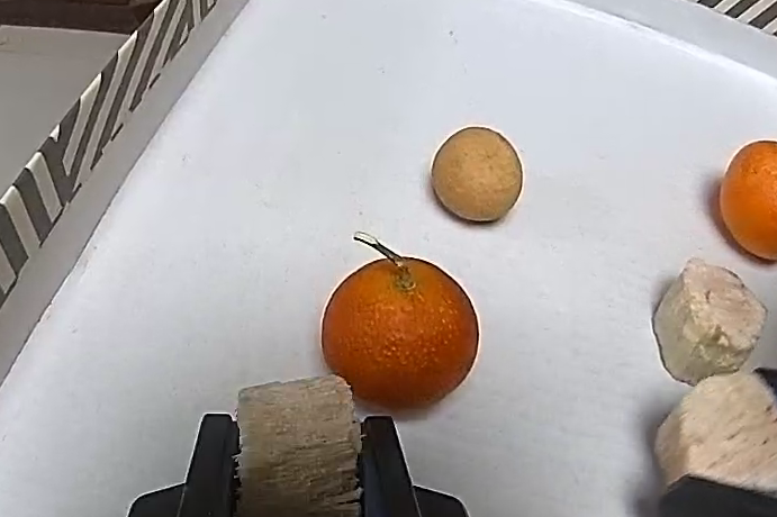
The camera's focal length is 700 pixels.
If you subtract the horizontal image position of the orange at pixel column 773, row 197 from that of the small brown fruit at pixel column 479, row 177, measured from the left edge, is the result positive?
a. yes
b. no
b

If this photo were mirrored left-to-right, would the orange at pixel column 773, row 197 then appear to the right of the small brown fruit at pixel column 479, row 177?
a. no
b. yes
a

